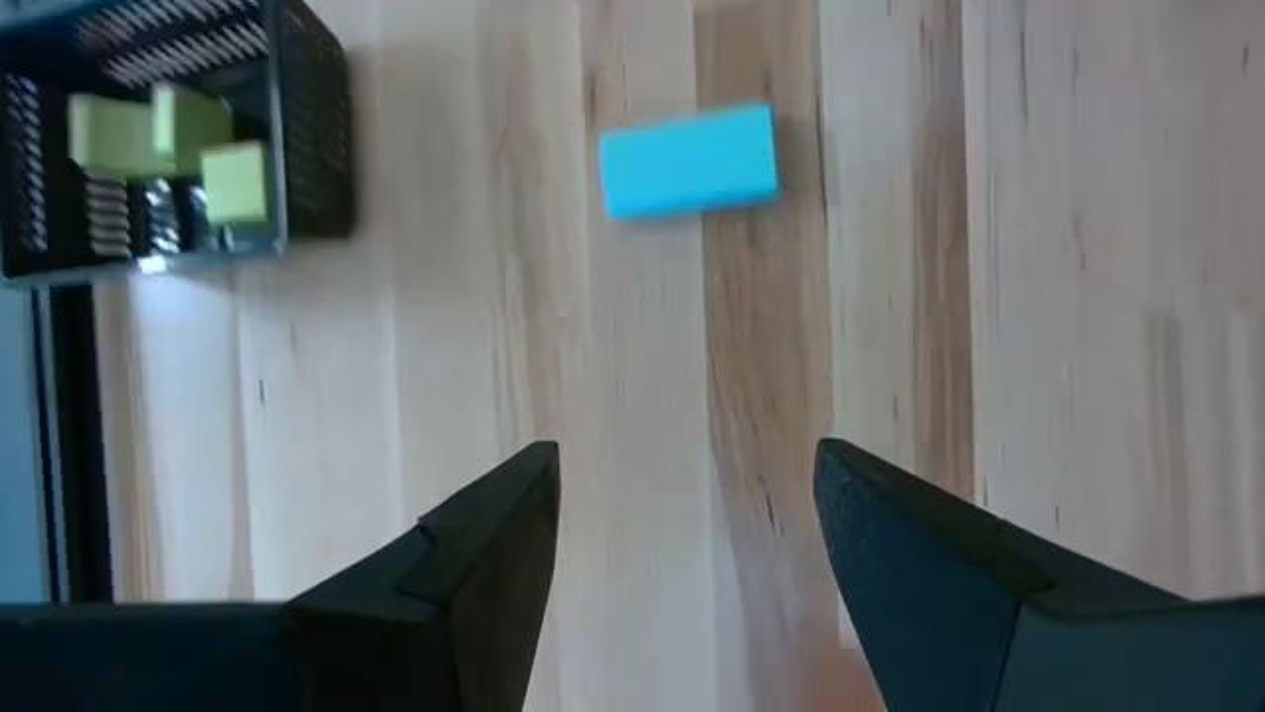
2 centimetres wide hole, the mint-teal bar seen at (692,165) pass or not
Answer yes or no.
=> no
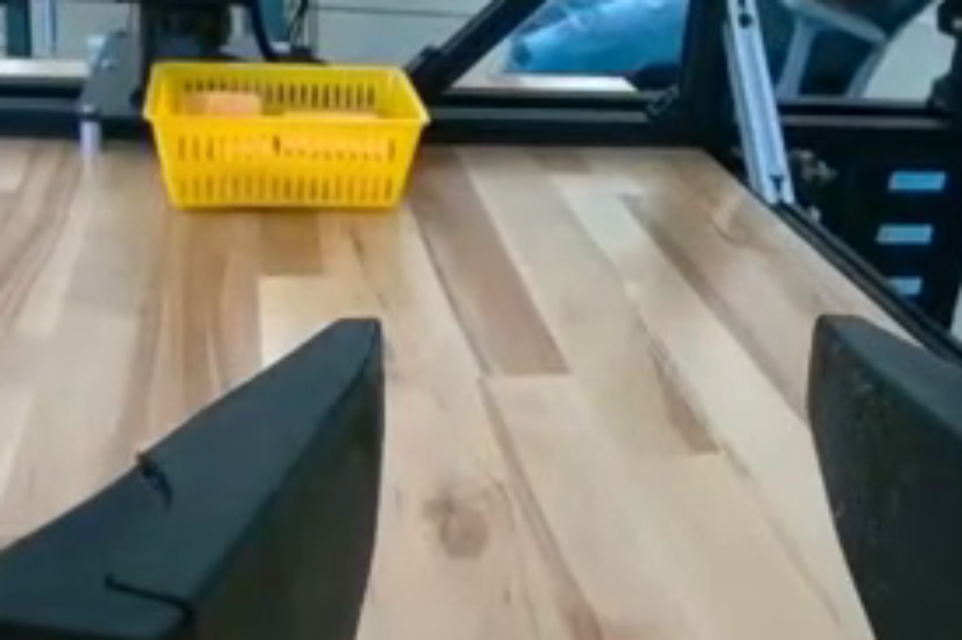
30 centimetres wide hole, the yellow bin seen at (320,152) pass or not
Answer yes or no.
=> yes
